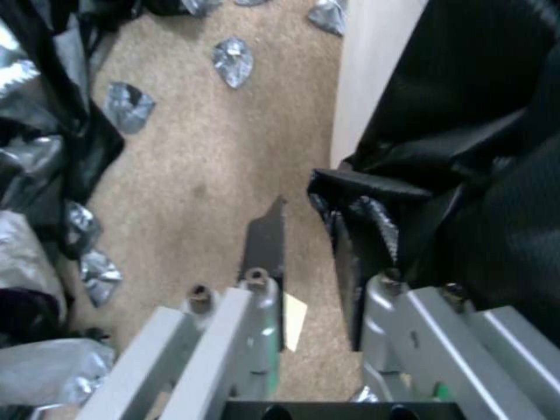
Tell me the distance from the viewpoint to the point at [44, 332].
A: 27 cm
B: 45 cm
A
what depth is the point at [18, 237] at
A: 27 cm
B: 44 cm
A
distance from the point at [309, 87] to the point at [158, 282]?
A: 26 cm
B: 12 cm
A
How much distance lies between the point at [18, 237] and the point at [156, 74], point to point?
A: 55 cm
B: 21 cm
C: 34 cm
B
